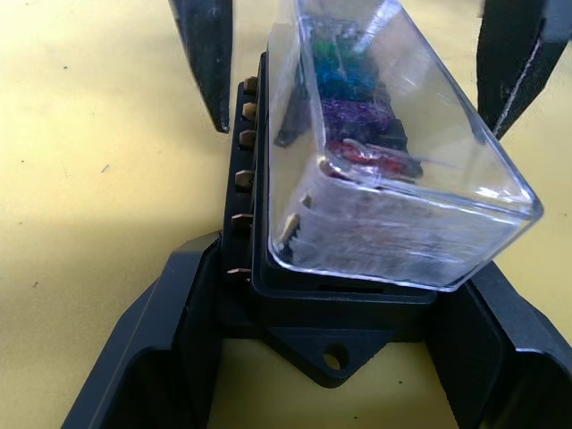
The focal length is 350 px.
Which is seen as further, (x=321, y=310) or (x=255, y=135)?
(x=255, y=135)

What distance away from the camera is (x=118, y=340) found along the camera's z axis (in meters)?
0.060

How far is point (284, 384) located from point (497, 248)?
2.20 inches

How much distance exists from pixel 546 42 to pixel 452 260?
0.056m

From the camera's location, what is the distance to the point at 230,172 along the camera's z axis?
97 mm

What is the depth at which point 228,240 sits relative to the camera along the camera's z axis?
0.276ft

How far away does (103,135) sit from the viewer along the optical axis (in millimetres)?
132

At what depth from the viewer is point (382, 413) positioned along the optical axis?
82 mm

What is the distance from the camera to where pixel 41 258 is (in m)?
0.098

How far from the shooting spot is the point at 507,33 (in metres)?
0.086

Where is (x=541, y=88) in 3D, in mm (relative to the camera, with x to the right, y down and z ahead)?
(63, -30, 86)

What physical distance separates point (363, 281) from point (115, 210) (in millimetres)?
80

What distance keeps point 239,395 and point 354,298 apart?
1.46 inches

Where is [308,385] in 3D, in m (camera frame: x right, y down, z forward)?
(0.006, 0.042, 0.084)

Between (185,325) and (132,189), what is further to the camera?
(132,189)

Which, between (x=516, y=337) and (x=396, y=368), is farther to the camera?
(x=396, y=368)

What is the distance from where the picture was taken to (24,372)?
8.0 cm
